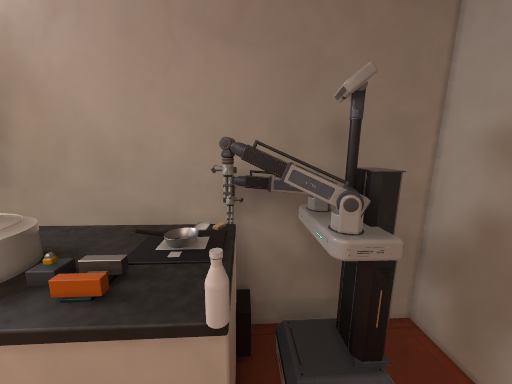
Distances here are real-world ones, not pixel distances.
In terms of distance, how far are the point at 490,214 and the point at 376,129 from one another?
798 millimetres

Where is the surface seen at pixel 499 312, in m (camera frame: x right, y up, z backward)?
(1.336, -0.661, -1.176)

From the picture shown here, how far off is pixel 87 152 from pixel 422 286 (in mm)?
2619

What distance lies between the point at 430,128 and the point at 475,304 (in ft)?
3.793

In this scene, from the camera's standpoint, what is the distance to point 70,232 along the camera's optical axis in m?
1.280

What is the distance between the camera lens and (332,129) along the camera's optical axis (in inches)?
58.11

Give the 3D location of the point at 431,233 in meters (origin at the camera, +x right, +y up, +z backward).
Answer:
(1.308, -0.309, -1.597)

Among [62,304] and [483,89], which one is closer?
[62,304]

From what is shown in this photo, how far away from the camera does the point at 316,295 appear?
171.4 cm

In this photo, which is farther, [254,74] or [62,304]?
[254,74]

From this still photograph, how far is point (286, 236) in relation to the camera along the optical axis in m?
1.602

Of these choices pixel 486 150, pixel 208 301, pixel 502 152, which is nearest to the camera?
pixel 208 301

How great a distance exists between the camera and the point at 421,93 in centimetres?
146.9

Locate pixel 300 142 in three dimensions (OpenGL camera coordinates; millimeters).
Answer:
(307, 341, -1479)

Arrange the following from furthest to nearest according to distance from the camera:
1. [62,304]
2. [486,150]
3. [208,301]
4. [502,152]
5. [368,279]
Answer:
[486,150]
[502,152]
[368,279]
[62,304]
[208,301]

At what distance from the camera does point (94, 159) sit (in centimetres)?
141.2

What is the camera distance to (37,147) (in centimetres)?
137.6

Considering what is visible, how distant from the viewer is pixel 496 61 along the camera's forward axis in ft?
3.898

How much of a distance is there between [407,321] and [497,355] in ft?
2.014

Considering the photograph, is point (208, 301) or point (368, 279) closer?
point (208, 301)

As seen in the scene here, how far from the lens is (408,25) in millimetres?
1383

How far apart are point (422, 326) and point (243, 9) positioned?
2595 mm

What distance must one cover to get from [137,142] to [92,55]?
0.556m
